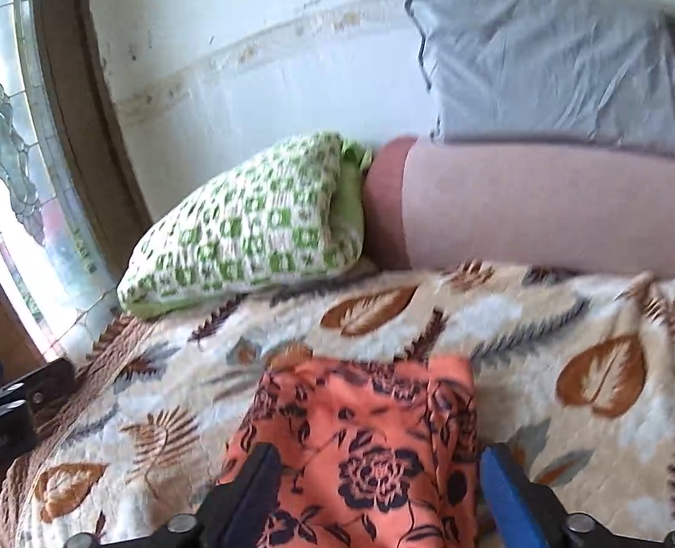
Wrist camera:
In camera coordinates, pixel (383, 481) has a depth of 0.272 meters.
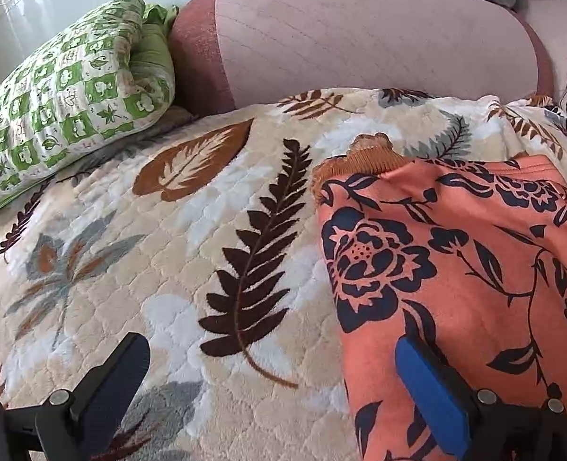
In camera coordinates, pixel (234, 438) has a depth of 0.125 meters.
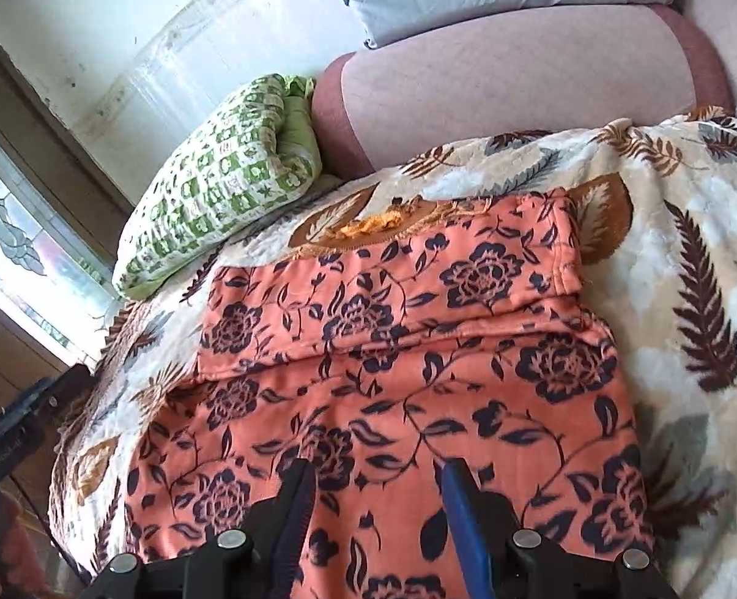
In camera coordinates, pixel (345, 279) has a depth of 0.412 meters.
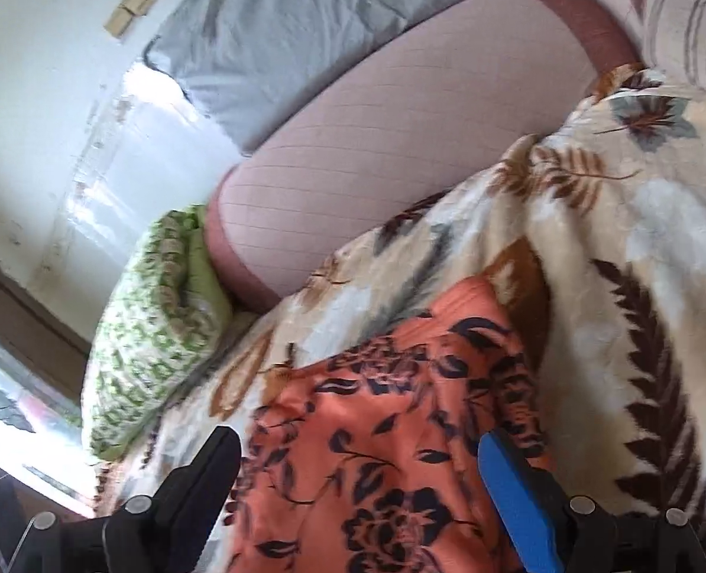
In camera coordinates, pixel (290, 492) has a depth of 0.212 meters.
